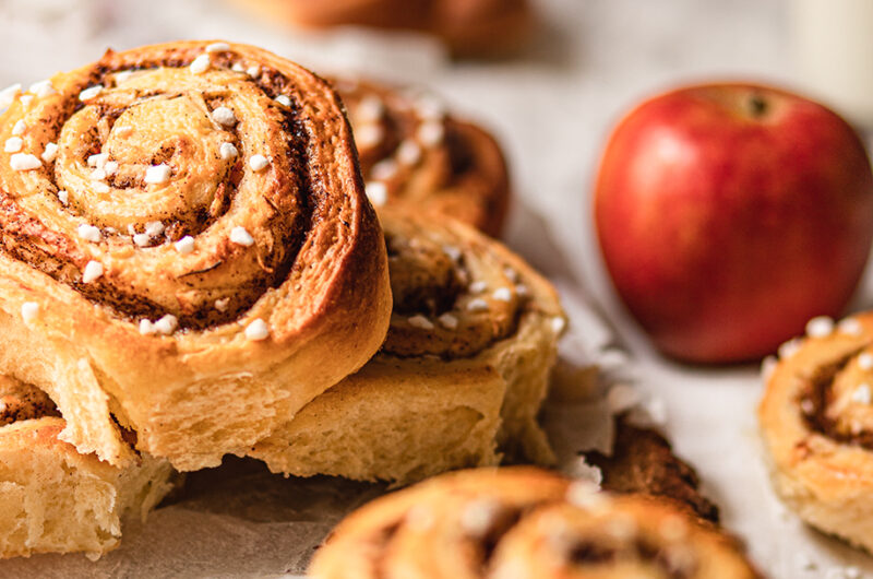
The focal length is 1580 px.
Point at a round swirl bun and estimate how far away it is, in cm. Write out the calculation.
Pixel: (523, 533)
Endpoints: (336, 530), (736, 546)
Span in pixels = √((736 - 336)² + (546 - 530)²) = 400 px
Physical span ≈ 8.5 cm
Depth = focal length × physical span / span in pixels = 1580 × 8.5 / 400 = 33.6 cm
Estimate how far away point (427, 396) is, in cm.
43.4
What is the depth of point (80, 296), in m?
0.387
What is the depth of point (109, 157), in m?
0.411
